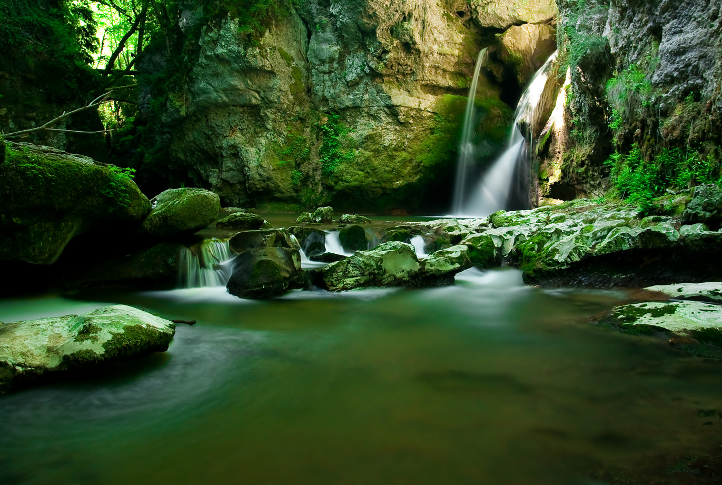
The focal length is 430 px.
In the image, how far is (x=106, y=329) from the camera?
337cm

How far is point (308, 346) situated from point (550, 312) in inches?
109

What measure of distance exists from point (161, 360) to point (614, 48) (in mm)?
9655

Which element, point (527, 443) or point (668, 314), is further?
point (668, 314)

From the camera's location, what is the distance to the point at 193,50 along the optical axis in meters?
15.3

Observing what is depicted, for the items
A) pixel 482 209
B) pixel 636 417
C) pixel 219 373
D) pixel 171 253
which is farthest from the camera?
pixel 482 209

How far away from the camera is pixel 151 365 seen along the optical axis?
3.46 meters

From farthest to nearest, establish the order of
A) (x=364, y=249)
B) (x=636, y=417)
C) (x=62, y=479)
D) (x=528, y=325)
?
(x=364, y=249)
(x=528, y=325)
(x=636, y=417)
(x=62, y=479)

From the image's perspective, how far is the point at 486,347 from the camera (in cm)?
388

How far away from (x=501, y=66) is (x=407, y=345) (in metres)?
14.8

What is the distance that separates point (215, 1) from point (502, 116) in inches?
426

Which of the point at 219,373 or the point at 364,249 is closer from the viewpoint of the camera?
the point at 219,373

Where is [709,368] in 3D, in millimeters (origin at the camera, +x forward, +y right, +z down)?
(3077, 2520, 908)

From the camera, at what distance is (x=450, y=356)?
365cm

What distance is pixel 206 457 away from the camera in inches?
88.2

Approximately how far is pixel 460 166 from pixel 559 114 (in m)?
4.53

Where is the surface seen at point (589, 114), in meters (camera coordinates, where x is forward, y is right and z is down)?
(9.67, 5.24, -2.96)

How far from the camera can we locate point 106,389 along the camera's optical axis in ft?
9.93

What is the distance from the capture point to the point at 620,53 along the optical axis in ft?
27.2

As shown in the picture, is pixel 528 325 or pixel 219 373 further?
pixel 528 325

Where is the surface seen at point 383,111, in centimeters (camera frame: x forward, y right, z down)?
(1513, 79, -465)

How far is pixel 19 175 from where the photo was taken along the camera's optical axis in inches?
184

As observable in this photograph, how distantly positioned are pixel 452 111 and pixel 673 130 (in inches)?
368
